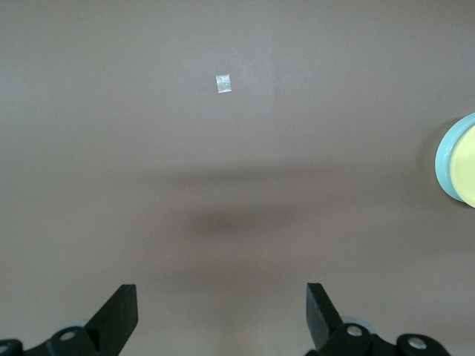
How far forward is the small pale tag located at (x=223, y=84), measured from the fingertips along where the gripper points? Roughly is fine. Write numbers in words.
Three hundred seventy-five millimetres

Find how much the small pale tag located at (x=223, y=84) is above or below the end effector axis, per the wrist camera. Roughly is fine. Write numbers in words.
Two hundred six millimetres up

